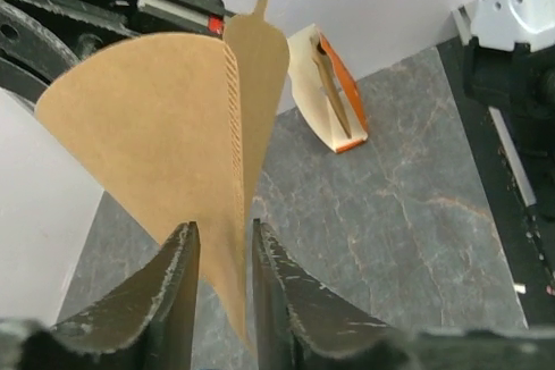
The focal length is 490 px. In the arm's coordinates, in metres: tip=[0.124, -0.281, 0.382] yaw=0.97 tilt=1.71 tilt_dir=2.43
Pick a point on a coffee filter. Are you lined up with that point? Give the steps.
Coffee filter: pixel (167, 132)
Going straight down, the gripper lands: below the image
Error right in the image ≈ -0.001 m
Error up in the image ≈ 0.022 m
Image right, in the arm's axes = (cos(yaw), sin(yaw)) = (cos(0.97), sin(0.97)) = (0.565, 0.825)
Image up, in the arm's axes = (-sin(yaw), cos(yaw)) = (-0.825, 0.565)
Move = error right * image right + error up * image up = -0.001 * (0.565, 0.825) + 0.022 * (-0.825, 0.565) = (-0.019, 0.012) m
Target = tip + move = (0.124, -0.281) + (-0.019, 0.012) = (0.105, -0.269) m
Distance to move = sqrt((-0.019)^2 + 0.012^2) = 0.022 m
Lined up (within 0.02 m)? 0.022 >= 0.02, so no
